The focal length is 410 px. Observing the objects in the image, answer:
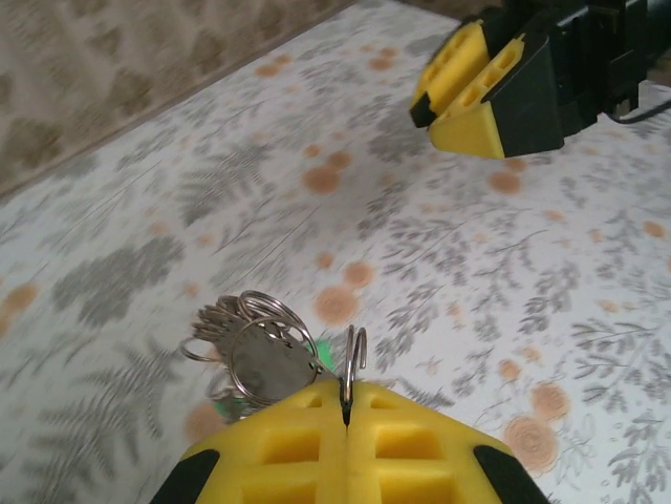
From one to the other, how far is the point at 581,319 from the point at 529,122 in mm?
250

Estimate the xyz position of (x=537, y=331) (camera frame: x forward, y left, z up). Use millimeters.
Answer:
(371, -181, -72)

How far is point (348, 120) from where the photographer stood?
56.7 centimetres

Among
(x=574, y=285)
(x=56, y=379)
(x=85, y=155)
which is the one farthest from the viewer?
(x=85, y=155)

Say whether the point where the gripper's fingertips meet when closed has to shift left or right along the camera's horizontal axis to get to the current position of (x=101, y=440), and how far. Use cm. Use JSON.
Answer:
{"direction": "left", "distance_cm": 18.9}

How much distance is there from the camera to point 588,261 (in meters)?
0.417

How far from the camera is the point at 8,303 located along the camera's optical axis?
0.394m

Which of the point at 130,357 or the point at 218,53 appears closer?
the point at 130,357

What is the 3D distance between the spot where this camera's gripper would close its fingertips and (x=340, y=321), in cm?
28.7

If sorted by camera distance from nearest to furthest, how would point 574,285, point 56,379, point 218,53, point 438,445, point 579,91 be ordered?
point 438,445 → point 579,91 → point 56,379 → point 574,285 → point 218,53

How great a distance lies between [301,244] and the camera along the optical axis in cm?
43.5

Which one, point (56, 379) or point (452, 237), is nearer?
point (56, 379)

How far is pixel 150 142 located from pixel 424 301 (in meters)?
0.414

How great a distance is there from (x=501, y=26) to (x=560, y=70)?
0.182ft

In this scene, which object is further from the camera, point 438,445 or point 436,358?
point 436,358

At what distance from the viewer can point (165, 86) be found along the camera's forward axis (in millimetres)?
611

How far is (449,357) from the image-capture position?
1.173 ft

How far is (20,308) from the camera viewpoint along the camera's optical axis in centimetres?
39.1

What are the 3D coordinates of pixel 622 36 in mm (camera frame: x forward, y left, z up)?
(182, -128, 98)

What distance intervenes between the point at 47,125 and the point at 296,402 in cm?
59.4

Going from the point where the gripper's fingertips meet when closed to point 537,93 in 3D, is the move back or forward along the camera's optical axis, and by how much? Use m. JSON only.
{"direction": "forward", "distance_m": 0.105}

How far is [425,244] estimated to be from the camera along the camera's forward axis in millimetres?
433

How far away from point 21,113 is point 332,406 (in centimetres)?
58.8

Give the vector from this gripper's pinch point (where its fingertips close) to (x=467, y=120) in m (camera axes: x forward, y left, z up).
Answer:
(0.115, -0.064, 0.102)

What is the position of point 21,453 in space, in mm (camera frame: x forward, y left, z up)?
(314, 246, -155)

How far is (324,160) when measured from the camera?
516mm

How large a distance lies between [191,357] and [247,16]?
571 mm
